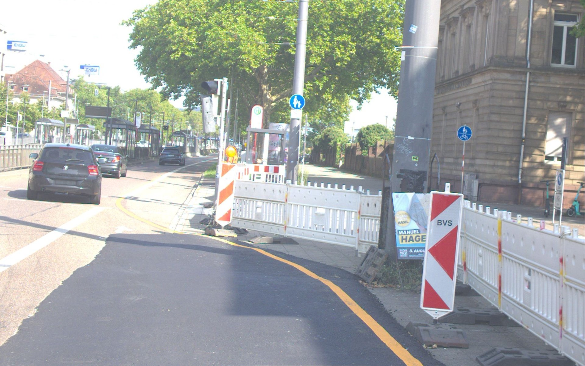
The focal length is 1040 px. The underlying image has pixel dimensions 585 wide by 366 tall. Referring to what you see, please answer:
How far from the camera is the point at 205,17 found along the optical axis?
182 ft

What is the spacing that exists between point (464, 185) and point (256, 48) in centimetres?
1312

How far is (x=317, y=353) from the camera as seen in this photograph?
8.02 m

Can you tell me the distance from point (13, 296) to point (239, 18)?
4757cm

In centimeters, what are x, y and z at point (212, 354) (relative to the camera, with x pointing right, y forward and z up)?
(-60, 797, -133)

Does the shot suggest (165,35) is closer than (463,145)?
No

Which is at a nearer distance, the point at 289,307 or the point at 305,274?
the point at 289,307

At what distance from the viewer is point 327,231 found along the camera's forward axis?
1740 centimetres

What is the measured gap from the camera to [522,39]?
135 ft

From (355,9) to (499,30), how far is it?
15259mm

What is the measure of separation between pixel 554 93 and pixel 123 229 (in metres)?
26.1

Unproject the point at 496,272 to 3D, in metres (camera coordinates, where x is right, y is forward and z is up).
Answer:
(2.15, 10.91, -0.97)

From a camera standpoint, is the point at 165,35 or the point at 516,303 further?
the point at 165,35

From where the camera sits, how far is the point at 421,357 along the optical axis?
8.09 metres

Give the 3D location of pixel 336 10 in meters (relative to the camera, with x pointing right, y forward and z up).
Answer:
(2.39, 53.85, 8.65)

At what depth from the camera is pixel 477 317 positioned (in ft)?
31.6

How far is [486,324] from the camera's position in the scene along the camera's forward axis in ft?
32.8

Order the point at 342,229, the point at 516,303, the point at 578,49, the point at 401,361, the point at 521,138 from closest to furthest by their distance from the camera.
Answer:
the point at 401,361
the point at 516,303
the point at 342,229
the point at 521,138
the point at 578,49

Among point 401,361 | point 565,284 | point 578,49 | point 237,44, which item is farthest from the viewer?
point 237,44

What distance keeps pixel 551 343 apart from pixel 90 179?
1758 centimetres

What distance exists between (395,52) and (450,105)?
10424 millimetres

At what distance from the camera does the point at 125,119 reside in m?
76.4

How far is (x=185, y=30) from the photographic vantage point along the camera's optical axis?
54.0m
